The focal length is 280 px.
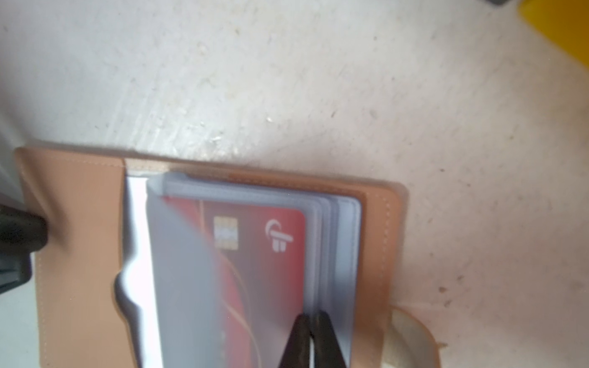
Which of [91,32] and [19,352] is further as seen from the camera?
[19,352]

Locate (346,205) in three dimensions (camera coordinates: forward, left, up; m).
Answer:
(0.088, -0.017, -0.006)

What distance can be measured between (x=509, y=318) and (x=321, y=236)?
0.217 feet

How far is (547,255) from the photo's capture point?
8.0 centimetres

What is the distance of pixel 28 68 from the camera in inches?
4.54

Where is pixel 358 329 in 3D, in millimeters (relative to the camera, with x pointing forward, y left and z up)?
(100, -23, -48)

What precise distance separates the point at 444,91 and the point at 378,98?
1.9 centimetres

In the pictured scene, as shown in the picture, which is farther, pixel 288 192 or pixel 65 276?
pixel 65 276

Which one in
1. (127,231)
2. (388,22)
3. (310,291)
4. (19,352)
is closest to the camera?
(388,22)

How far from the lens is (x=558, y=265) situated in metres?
0.08

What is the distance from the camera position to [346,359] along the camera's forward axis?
0.10 metres

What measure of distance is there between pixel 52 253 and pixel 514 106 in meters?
0.18

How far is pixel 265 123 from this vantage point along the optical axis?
93 mm

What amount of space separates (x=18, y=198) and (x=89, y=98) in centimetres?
6.5

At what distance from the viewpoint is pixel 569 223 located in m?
0.08

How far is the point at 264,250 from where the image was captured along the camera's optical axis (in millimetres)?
96

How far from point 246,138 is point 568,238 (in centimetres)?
10.3

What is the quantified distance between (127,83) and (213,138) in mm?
37

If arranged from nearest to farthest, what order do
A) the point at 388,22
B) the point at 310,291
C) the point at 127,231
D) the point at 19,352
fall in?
the point at 388,22 < the point at 310,291 < the point at 127,231 < the point at 19,352

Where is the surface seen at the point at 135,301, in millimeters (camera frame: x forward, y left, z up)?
(131, 69, -48)

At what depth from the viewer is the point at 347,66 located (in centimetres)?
8.1

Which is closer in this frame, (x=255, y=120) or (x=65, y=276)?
(x=255, y=120)

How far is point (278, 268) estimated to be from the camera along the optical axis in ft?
0.32
